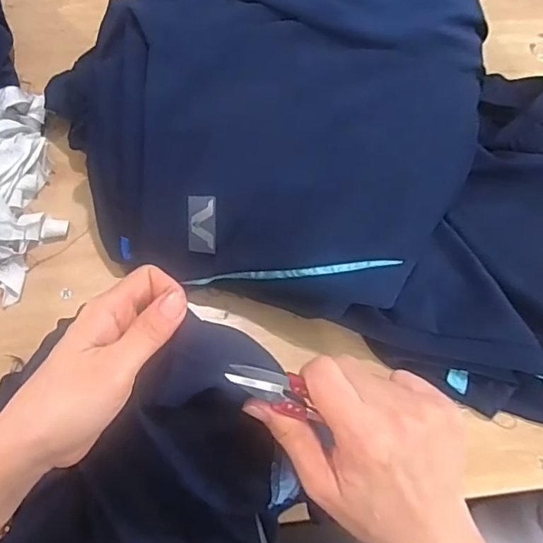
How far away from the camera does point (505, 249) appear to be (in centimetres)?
56.9

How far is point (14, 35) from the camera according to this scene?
58.6 centimetres

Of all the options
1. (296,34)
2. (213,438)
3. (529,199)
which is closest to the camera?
(213,438)

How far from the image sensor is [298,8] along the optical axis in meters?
0.449

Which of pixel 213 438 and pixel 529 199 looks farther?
pixel 529 199

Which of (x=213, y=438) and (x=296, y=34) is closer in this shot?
(x=213, y=438)

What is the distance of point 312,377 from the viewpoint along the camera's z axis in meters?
0.295

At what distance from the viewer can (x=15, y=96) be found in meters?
0.530

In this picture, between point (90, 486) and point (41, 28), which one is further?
point (41, 28)

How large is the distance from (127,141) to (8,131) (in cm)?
17.2

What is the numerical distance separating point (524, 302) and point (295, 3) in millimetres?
343

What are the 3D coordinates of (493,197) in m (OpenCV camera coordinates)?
(0.219, -0.081, 0.588)

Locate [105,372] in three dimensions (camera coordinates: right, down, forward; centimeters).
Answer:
(-8.4, 4.9, 25.3)

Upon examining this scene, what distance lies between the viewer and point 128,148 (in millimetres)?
447

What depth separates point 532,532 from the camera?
671mm

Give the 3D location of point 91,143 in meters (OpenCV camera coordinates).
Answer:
(-0.169, -0.119, 0.452)

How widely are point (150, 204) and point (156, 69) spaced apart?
12.3cm

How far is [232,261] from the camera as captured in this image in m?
0.485

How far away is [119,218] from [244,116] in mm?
152

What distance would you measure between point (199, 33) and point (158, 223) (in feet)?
0.575

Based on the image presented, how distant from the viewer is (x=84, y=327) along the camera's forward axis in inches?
10.40

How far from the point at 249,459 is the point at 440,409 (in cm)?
14.6

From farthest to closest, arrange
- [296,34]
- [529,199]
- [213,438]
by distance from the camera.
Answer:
[529,199], [296,34], [213,438]
